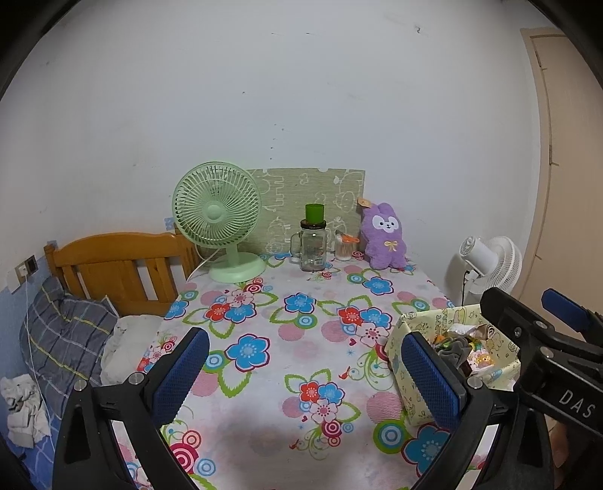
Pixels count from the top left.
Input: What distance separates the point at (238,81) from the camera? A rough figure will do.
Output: That's 0.52 m.
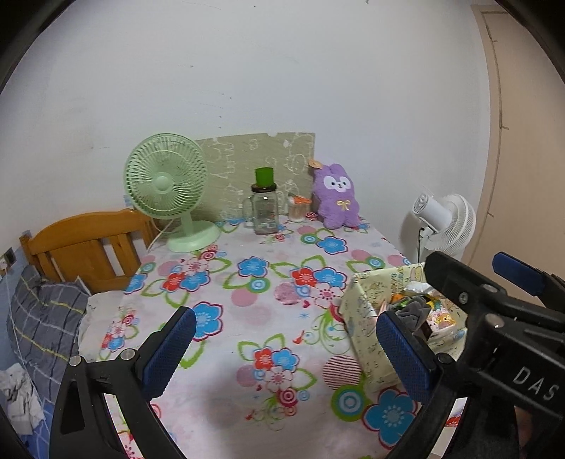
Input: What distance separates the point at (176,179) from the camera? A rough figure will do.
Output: That's 0.42 m.
